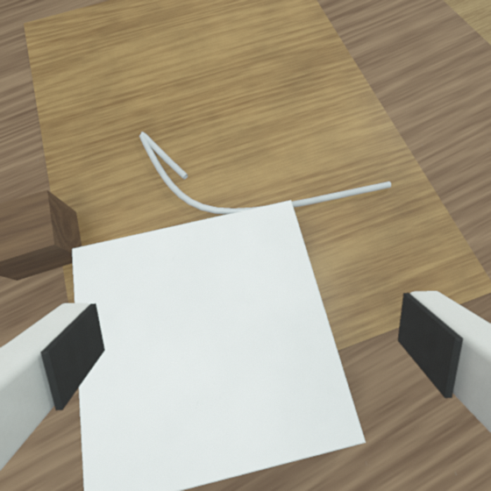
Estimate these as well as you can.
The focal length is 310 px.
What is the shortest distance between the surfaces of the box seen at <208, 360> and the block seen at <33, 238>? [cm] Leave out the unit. 0.5
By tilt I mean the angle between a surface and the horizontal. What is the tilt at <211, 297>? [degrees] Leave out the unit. 0
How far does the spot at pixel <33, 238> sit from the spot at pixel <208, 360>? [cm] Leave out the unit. 14.5
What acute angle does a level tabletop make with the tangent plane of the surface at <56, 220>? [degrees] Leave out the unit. 90
